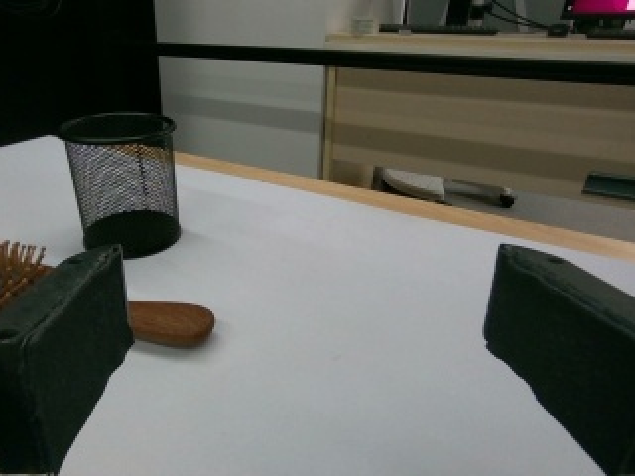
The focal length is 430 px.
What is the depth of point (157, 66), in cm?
168.7
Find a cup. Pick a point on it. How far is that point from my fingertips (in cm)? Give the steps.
Where the fingertips would meet: pixel (303, 262), depth ≈ 11.2 cm
Cup: pixel (120, 143), depth ≈ 30.0 cm
Ahead = object depth − fingertip depth = 30.0 − 11.2 = 18.8 cm
Right of the fingertips ≈ -11.3 cm
Down from the fingertips ≈ -7.2 cm
Distance = √(ahead² + right² + down²) = √(18.8² + (-11.3)² + (-7.2)²) = 23.1 cm
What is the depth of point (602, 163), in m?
1.171
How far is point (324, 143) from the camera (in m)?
1.567
